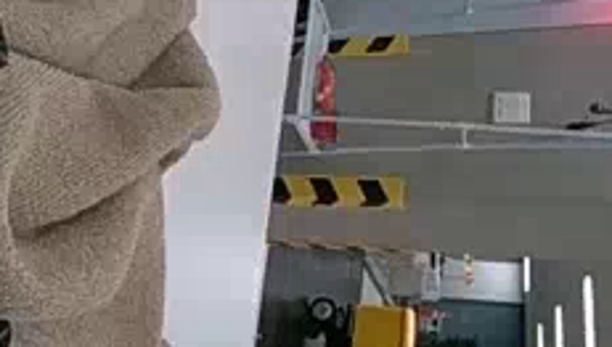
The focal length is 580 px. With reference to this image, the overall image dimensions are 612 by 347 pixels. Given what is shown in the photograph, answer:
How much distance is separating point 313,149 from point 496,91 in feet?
2.332

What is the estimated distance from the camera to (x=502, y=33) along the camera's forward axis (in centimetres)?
235.1

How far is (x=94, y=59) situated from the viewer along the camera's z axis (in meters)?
0.258

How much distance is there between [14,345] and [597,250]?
2.674 metres

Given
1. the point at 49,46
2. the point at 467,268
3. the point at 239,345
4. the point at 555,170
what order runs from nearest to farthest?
1. the point at 49,46
2. the point at 239,345
3. the point at 555,170
4. the point at 467,268

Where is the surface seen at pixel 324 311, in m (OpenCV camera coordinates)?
(0.118, 0.989, 4.153)

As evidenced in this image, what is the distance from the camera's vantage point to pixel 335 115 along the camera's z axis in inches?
88.64

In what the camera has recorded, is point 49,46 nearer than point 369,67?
Yes

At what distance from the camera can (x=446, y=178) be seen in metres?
2.183

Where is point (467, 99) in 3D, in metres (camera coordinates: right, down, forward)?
(0.598, -0.279, 2.284)

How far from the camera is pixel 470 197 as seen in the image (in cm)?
214.4

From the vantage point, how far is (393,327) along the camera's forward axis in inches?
157.40

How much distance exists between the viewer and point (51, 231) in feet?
0.702

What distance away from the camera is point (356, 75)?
2432mm

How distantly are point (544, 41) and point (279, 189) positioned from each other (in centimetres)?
113.9

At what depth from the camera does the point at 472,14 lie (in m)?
2.418

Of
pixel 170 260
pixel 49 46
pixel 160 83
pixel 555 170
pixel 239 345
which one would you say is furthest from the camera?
pixel 555 170

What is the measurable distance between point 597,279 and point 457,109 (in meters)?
6.655

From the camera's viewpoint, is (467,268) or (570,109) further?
(467,268)

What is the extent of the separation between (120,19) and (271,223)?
8.031ft

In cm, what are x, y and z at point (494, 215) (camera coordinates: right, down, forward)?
(69.4, 16.1, 226.8)

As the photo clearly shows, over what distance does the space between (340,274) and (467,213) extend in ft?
10.720

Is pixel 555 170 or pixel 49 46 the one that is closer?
pixel 49 46
